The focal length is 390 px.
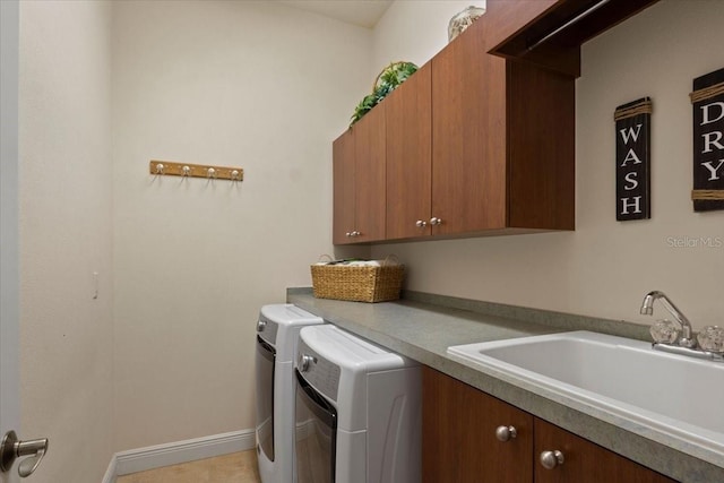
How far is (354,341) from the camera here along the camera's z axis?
1.43 metres

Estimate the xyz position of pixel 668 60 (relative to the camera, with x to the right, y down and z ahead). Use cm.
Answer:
(89, -52, 113)

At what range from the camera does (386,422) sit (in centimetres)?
112

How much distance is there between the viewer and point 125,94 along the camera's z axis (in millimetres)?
2268

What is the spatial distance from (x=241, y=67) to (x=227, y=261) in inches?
50.4

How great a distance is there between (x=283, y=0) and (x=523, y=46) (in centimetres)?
203

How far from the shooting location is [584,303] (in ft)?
4.42

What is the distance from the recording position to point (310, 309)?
2.02m

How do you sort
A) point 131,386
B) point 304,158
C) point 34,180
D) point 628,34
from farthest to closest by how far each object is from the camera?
point 304,158, point 131,386, point 628,34, point 34,180

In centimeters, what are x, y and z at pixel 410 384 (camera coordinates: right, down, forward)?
(14, 42, 116)

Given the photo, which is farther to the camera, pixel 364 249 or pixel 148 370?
pixel 364 249

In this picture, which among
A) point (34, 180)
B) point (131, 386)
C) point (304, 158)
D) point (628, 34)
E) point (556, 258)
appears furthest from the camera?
point (304, 158)

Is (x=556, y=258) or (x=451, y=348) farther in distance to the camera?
(x=556, y=258)

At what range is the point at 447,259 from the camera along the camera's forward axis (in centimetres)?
209

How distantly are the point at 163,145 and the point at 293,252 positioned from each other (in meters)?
1.04

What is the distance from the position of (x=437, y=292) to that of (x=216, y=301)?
138 centimetres

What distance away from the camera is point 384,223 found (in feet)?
6.76

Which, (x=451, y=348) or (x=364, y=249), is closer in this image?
(x=451, y=348)

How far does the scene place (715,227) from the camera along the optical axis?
1009 mm

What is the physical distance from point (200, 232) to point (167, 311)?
0.51m

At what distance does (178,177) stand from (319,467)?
6.12 feet

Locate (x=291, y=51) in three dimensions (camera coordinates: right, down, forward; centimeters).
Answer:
(-49, -132, 271)

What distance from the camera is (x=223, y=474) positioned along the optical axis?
221 cm
